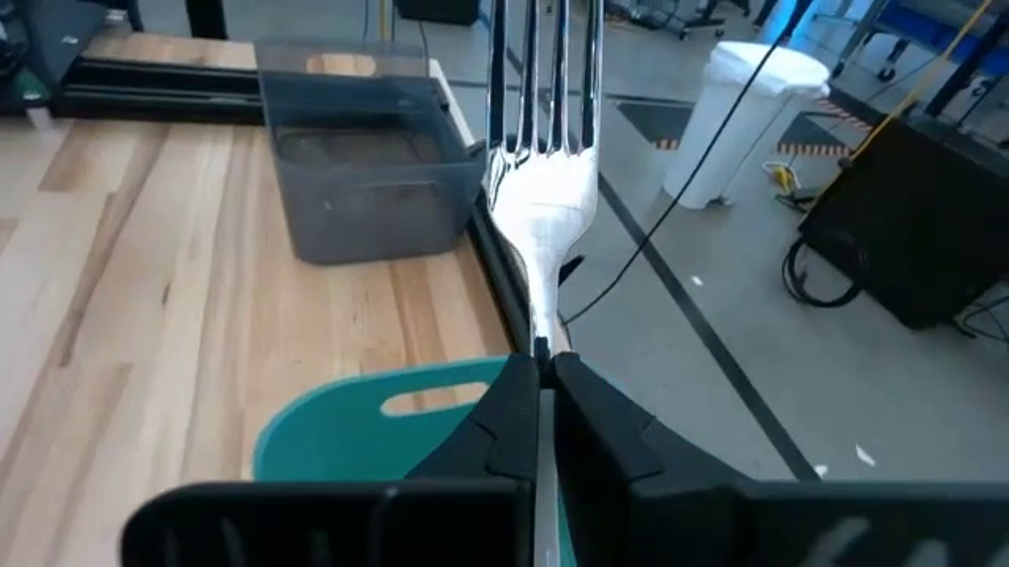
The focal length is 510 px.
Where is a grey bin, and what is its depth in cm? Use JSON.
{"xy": [380, 174], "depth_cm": 30.9}
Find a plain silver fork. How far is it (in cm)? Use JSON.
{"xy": [541, 174], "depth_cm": 11.5}
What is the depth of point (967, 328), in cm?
185.4
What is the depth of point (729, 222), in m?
2.08
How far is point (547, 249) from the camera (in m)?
0.11
